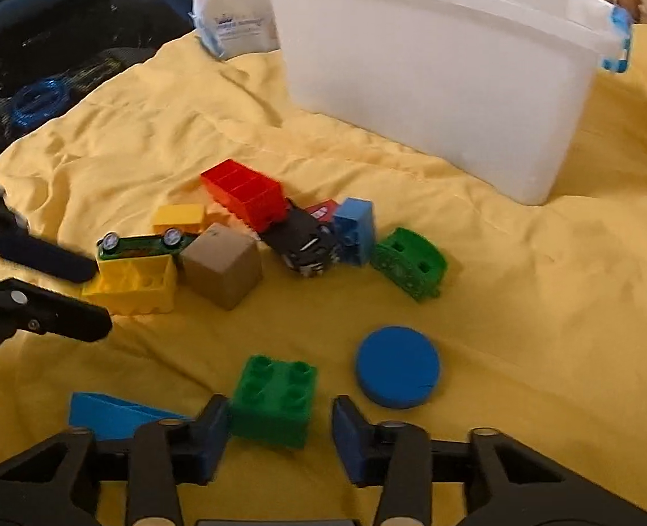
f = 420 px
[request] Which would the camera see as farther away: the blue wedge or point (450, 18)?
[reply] I think point (450, 18).
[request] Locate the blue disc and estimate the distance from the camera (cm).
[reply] (397, 368), 18.5 centimetres
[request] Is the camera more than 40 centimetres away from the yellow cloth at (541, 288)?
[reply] no
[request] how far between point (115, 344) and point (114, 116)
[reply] The distance is about 27.8 centimetres.
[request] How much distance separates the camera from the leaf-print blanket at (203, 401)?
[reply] No leaf-print blanket in view, so I can't say.
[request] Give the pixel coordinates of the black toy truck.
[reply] (306, 246)
